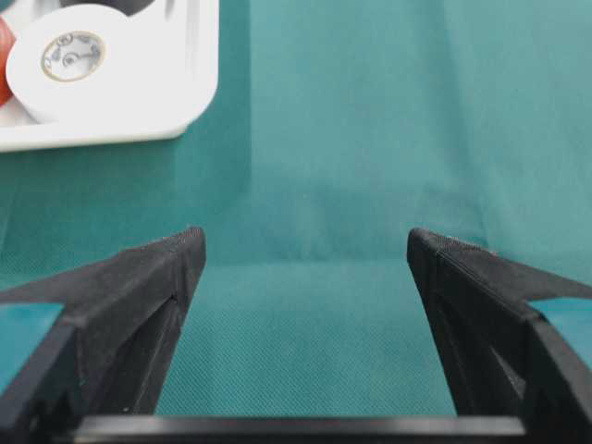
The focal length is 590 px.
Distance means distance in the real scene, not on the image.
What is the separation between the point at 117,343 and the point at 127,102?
239 mm

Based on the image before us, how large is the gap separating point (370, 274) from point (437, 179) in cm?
6.3

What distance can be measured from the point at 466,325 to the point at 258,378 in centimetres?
14.2

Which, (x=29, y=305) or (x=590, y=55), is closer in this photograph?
(x=29, y=305)

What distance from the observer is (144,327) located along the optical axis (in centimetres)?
13.7

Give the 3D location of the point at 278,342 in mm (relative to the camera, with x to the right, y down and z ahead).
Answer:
(-3, 56, 265)

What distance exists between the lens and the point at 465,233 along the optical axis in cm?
28.4

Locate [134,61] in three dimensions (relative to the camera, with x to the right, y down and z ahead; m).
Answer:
(-0.084, -0.087, 0.326)

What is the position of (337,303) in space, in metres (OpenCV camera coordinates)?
(0.024, 0.040, 0.272)

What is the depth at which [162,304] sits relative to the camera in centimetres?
13.9

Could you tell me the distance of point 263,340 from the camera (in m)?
0.266

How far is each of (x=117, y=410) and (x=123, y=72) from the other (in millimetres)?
238

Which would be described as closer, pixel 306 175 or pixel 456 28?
pixel 306 175

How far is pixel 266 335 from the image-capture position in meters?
0.267

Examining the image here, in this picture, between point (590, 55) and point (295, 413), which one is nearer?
point (295, 413)

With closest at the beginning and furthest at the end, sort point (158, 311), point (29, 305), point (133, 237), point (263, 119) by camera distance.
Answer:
1. point (29, 305)
2. point (158, 311)
3. point (133, 237)
4. point (263, 119)

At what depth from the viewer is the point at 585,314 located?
95mm

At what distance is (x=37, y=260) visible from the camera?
11.51 inches

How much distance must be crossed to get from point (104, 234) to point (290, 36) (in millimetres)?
159

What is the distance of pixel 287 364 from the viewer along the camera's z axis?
261 mm

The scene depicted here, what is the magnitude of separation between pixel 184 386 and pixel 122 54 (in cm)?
18.4

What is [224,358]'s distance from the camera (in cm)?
26.4

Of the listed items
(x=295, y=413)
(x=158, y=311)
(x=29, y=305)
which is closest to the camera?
(x=29, y=305)
